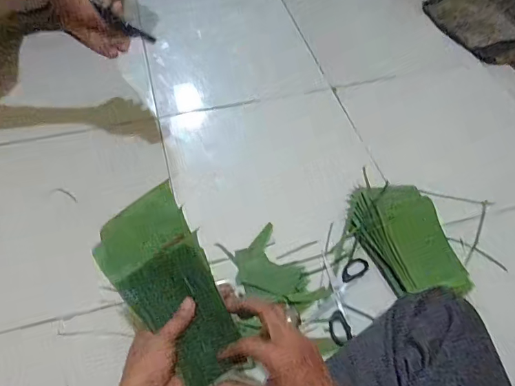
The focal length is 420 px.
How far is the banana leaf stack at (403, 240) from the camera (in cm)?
70.2
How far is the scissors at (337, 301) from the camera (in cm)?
65.7
